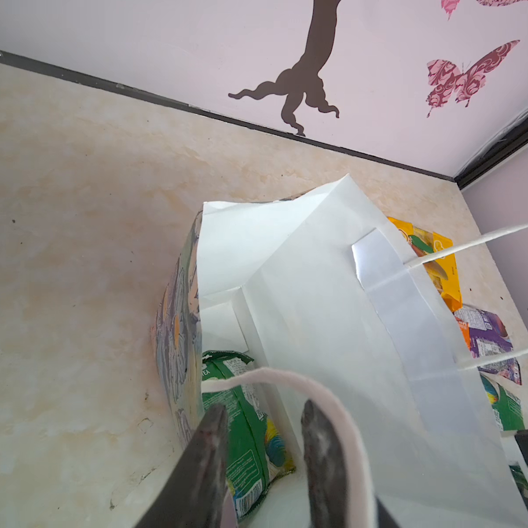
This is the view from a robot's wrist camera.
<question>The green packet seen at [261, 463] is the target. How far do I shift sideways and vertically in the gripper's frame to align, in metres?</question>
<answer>0.001 m left / 0.202 m down.</answer>
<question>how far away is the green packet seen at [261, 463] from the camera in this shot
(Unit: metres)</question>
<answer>Around 0.276 m.</answer>
